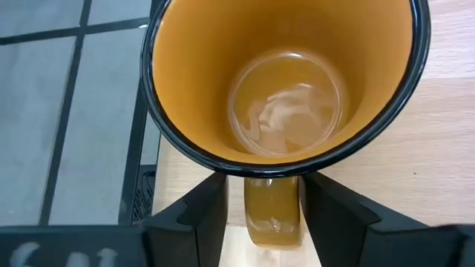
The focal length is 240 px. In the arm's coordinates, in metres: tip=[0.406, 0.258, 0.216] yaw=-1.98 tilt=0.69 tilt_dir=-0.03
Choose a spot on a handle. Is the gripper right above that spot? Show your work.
Handle: pixel (274, 215)
Where the gripper would land: (261, 177)
Error right in the image ≈ 0.005 m
Error up in the image ≈ -0.016 m
Image right, in the arm's axes = (cos(yaw), sin(yaw)) = (cos(-1.98), sin(-1.98)) = (-0.398, -0.917)
Image up, in the arm's axes = (-sin(yaw), cos(yaw)) = (0.917, -0.398)
Move = error right · image right + error up · image up = 0.005 · (-0.398, -0.917) + (-0.016) · (0.917, -0.398) = (-0.017, 0.002) m
Target = tip + move = (0.406, 0.258) + (-0.017, 0.002) = (0.389, 0.260) m
Length of the move = √((-0.017)² + 0.002²) = 0.017 m
Lined up (within 0.02 m)? 0.017 < 0.02, so yes
